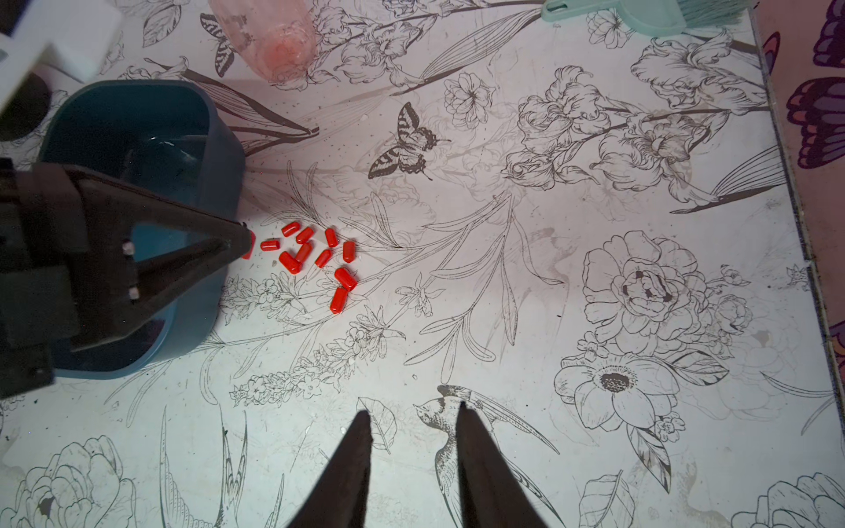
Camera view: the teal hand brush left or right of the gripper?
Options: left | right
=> right
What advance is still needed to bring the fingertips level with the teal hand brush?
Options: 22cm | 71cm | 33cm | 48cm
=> 33cm
